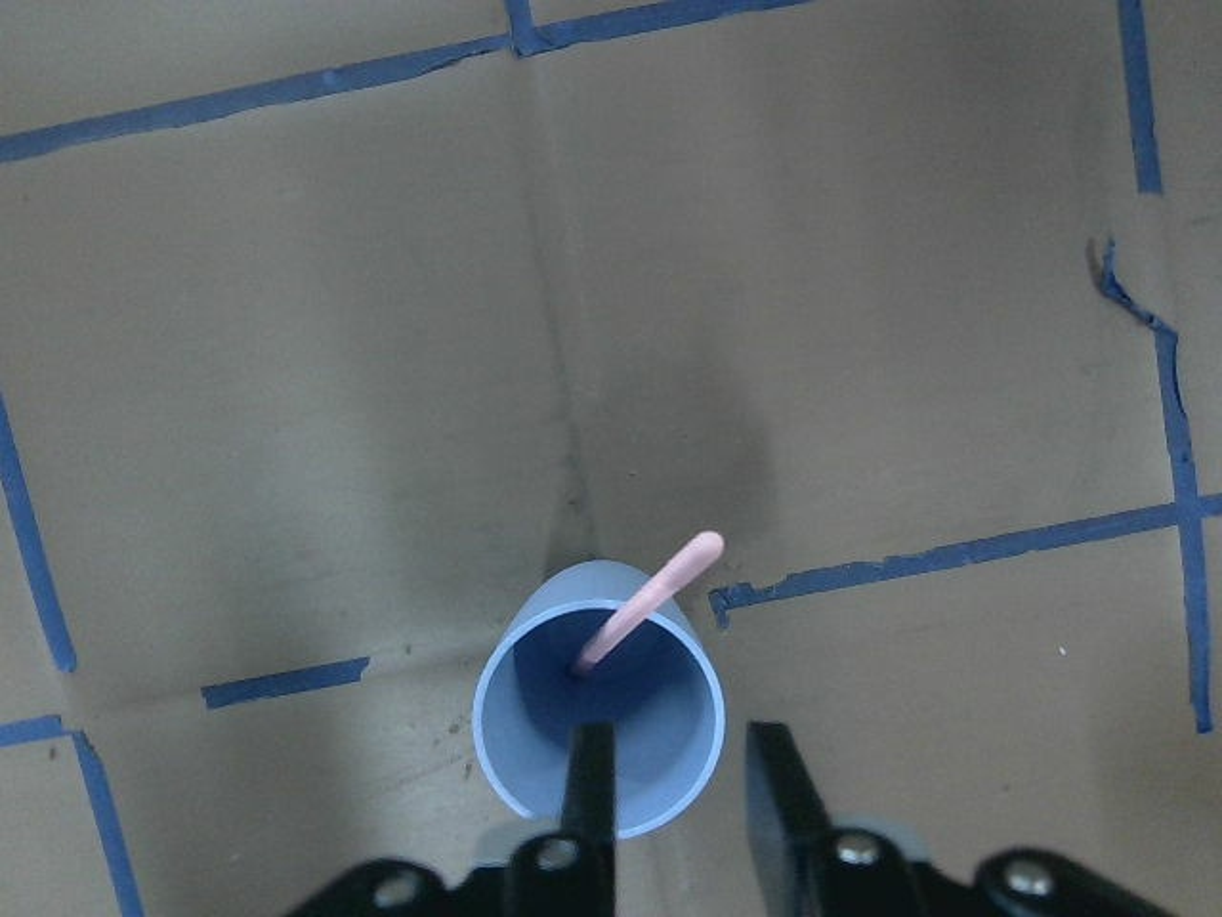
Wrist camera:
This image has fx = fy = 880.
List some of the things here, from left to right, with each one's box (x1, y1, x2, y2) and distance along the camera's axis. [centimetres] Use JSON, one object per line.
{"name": "blue tape", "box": [0, 395, 76, 672], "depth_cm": 37.1}
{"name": "blue tape", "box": [0, 34, 510, 162], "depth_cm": 35.0}
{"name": "blue tape", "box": [0, 716, 67, 747], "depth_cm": 38.1}
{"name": "blue tape", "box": [71, 732, 145, 917], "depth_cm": 38.6}
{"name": "blue tape", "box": [200, 657, 370, 709], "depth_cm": 38.0}
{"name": "blue plastic cup", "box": [472, 560, 726, 839], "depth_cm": 35.6}
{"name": "pink stick", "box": [571, 531, 724, 676], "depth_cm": 31.2}
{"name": "blue tape", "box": [708, 504, 1176, 629], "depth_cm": 37.8}
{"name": "blue tape", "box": [1100, 241, 1212, 732], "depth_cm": 37.5}
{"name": "blue tape", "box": [1117, 0, 1163, 195], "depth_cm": 35.7}

